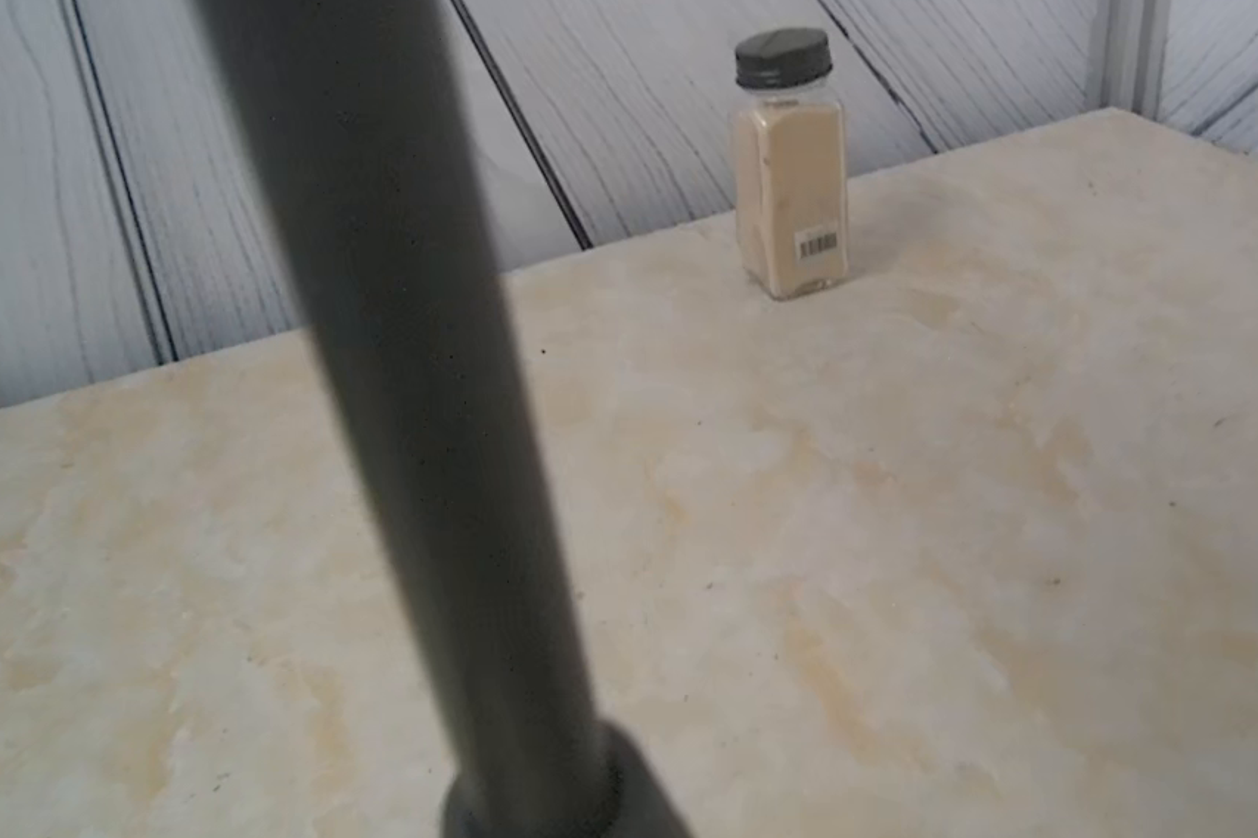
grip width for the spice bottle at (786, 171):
0.050 meters
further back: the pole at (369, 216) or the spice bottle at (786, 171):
the spice bottle
